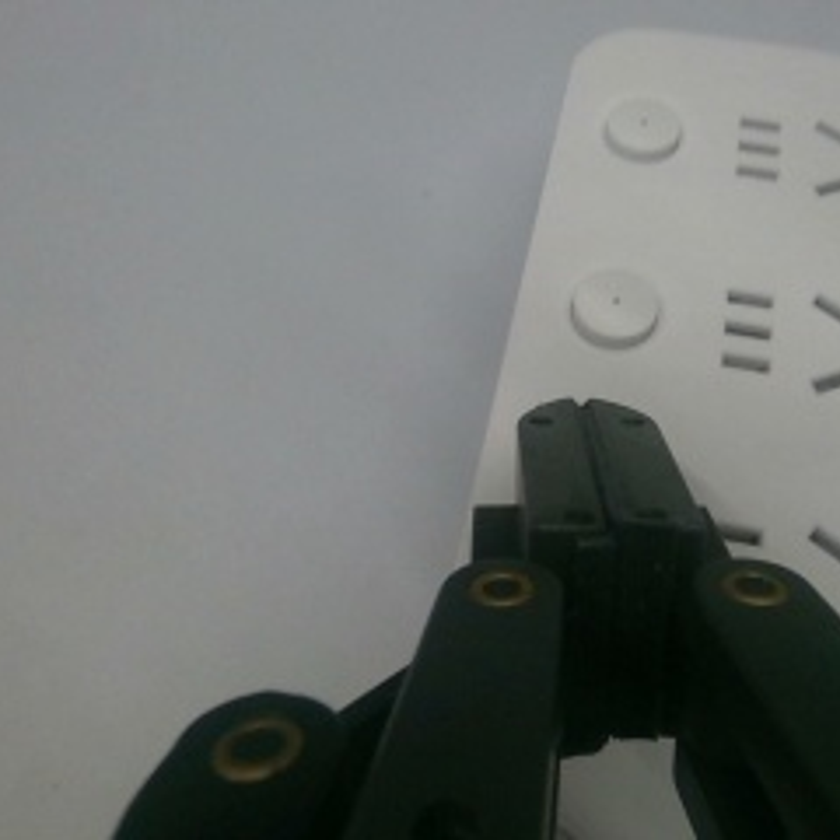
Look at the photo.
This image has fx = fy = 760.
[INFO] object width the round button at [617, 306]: 1.4 centimetres
